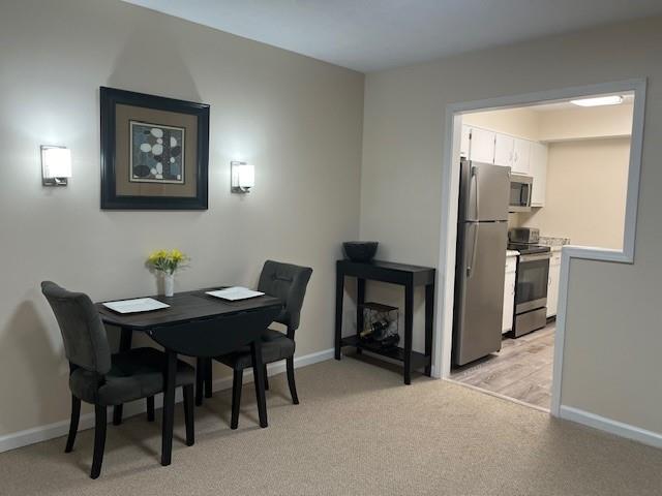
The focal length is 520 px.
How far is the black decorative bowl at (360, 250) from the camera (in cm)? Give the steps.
Edge pixels: (342, 246), (378, 246)
Actual size: about 29.2 cm
Size in pixels = 378 - 342 = 36 px
Depth = focal length * actual size / size in pixels = 520 * 29.2 / 36 = 421.8 cm
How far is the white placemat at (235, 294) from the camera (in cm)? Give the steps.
Edge pixels: (208, 295), (259, 291)
Actual size: about 31.6 cm
Size in pixels = sqrt((259 - 208)^2 + (295 - 291)^2) = 51 px
Depth = focal length * actual size / size in pixels = 520 * 31.6 / 51 = 322.2 cm
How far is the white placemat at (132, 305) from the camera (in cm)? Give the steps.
Edge pixels: (102, 303), (169, 306)
Actual size: about 36.3 cm
Size in pixels = sqrt((169 - 102)^2 + (306 - 303)^2) = 67 px
Depth = focal length * actual size / size in pixels = 520 * 36.3 / 67 = 281.7 cm
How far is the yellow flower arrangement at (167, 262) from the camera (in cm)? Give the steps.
Edge pixels: (145, 262), (188, 259)
Actual size: about 25.8 cm
Size in pixels = sqrt((188 - 145)^2 + (262 - 259)^2) = 43 px
Depth = focal length * actual size / size in pixels = 520 * 25.8 / 43 = 312.0 cm
